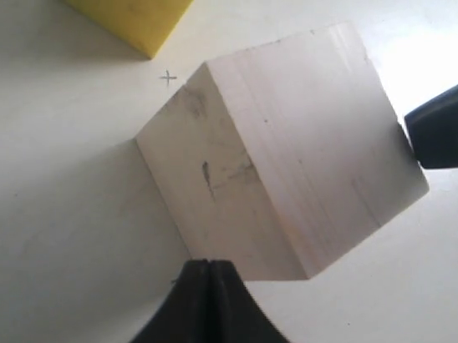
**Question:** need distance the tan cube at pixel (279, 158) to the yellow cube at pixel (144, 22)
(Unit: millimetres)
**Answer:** 109 millimetres

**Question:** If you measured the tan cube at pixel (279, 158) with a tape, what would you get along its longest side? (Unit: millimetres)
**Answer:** 103 millimetres

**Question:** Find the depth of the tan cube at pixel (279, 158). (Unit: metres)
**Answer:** 0.125 metres

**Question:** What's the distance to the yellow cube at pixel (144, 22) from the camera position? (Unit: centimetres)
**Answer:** 19.3 centimetres

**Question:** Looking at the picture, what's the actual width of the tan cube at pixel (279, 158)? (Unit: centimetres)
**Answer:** 7.0 centimetres

